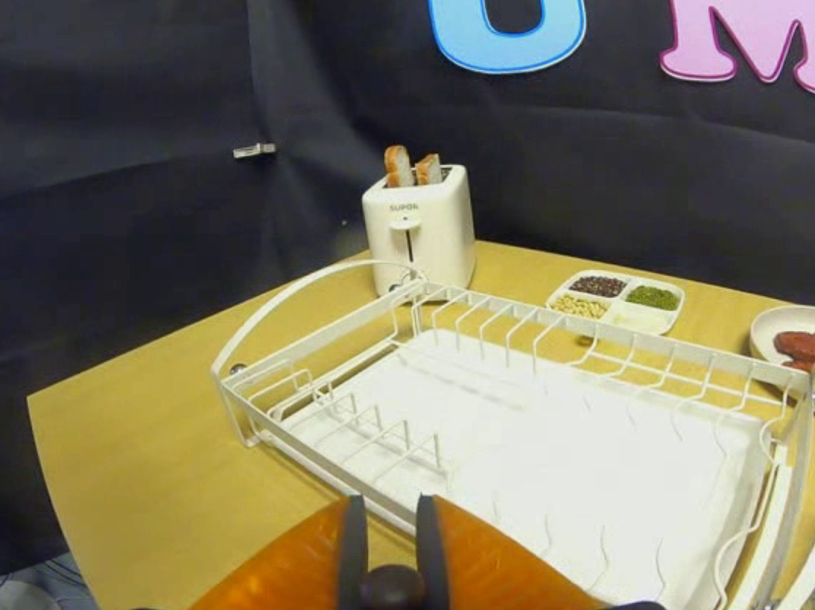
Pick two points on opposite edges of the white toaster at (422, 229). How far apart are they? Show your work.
Real size: about 13.0 cm
Edges: (369, 237), (471, 223)
Size in pixels = sqrt((471 - 369)^2 + (237 - 223)^2) = 103 px
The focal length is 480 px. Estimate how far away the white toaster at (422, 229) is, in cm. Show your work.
Distance from the camera = focal length * real size / size in pixels = 480 * 13.0 / 103 = 60.6 cm
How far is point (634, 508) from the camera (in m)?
0.260
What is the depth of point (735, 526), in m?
0.218
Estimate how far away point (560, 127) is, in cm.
68.4
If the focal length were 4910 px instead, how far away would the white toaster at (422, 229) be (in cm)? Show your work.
Distance from the camera = focal length * real size / size in pixels = 4910 * 13.0 / 103 = 619.7 cm
